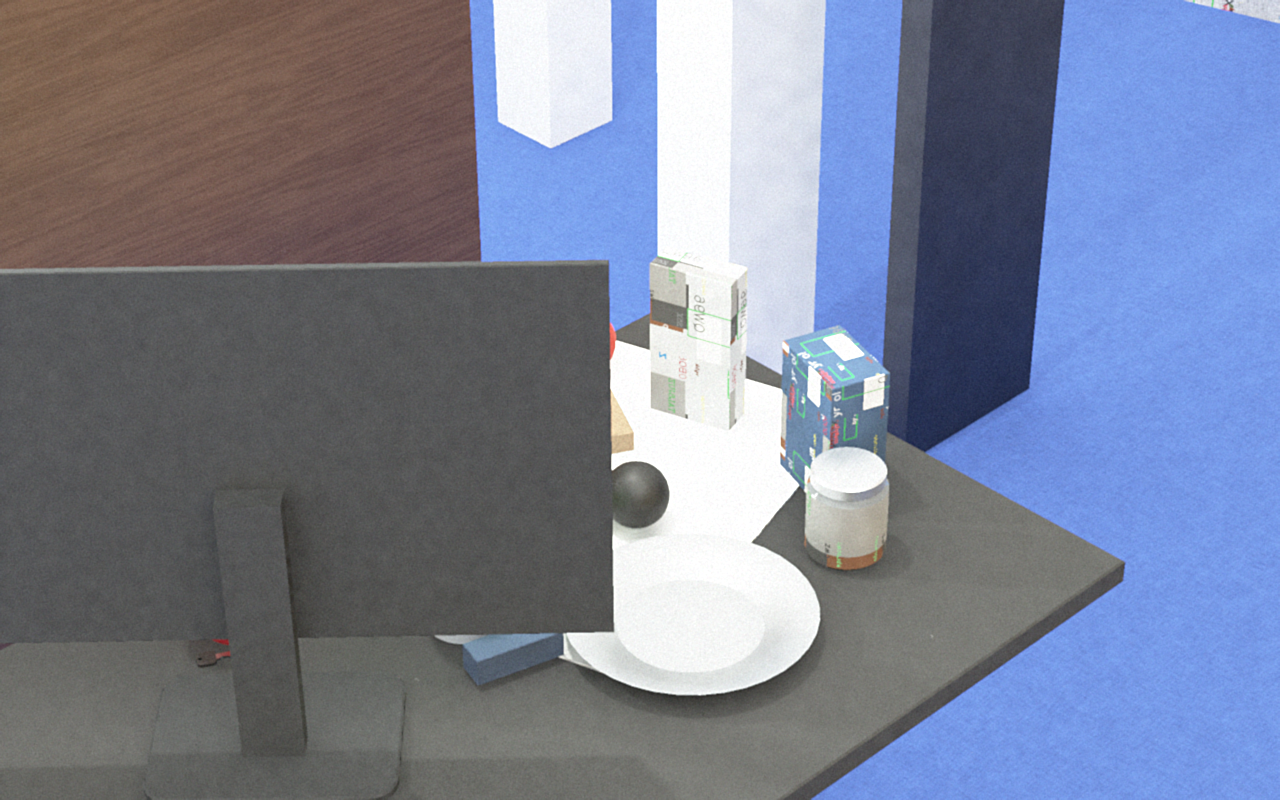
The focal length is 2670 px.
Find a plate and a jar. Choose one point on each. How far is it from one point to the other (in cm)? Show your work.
Plate: at (702, 615), depth ≈ 249.2 cm
Jar: at (846, 509), depth ≈ 251.0 cm
Offset across the image ≈ 16.8 cm
Depth offset = 251.0 − 249.2 = 1.8 cm
Distance = √(offset across the image² + depth offset²) = √(16.8² + 1.8²) = 16.9 cm
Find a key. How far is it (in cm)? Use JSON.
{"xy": [210, 658], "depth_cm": 244.9}
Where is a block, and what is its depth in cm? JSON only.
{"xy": [509, 654], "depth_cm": 241.5}
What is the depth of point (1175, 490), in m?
3.95
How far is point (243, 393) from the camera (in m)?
2.15
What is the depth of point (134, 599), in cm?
226.0
